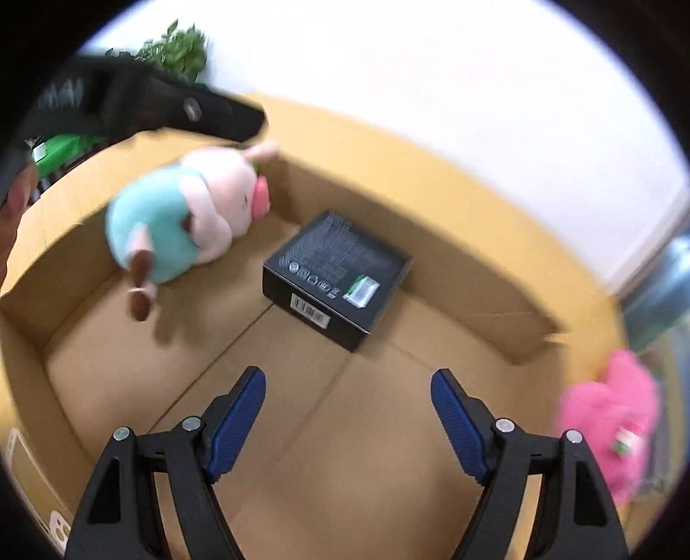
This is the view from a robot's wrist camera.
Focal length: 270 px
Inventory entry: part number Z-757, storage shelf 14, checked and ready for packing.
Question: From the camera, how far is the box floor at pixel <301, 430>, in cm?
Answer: approx. 16.8 cm

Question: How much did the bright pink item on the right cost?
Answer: The photo can't tell me that.

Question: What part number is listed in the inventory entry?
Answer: The part number listed is Z-757.

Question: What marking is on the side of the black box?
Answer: There is a white barcode label on its side.

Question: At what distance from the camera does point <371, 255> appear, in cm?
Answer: approx. 22.2 cm

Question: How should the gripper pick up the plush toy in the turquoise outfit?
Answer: Close the jaws gently around its soft body so that it is held without being squashed too hard.

